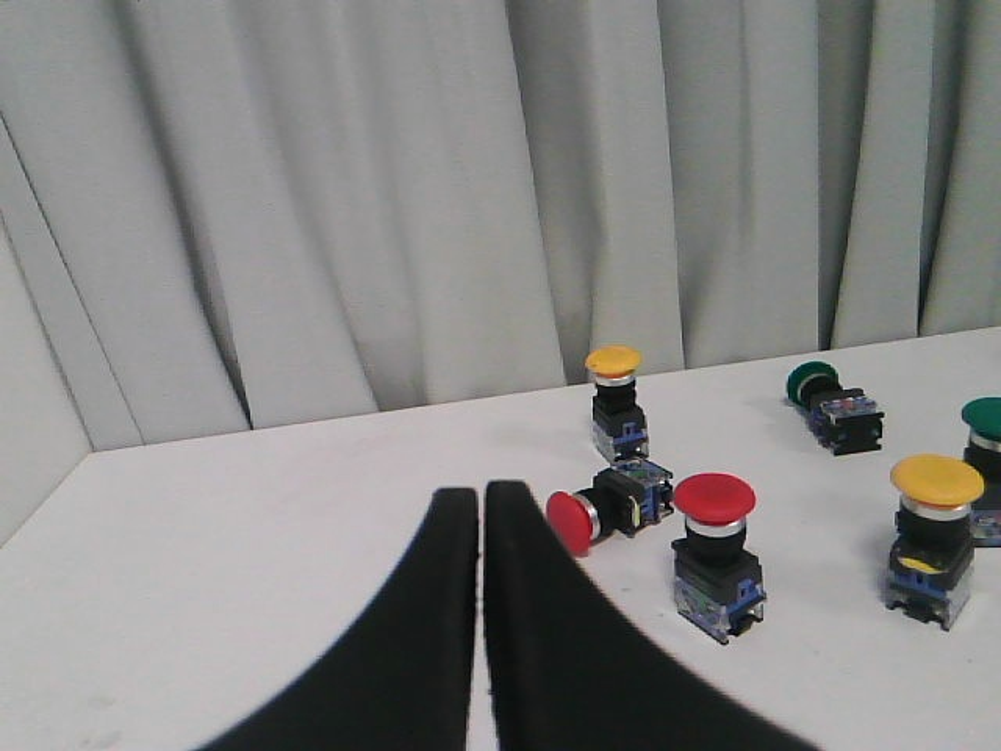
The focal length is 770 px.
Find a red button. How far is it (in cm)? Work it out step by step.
Position in the image: (717, 499)
Endpoints: (674, 499), (754, 499)
Apparent size = 754 - 674 = 80 px
True size: about 3.6 cm
Depth = focal length * true size / apparent size = 770 * 3.6 / 80 = 34.6 cm
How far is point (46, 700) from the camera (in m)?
0.405
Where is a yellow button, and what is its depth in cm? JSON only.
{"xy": [929, 477], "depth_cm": 35.6}
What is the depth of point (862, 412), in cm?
51.5
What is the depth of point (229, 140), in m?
0.574
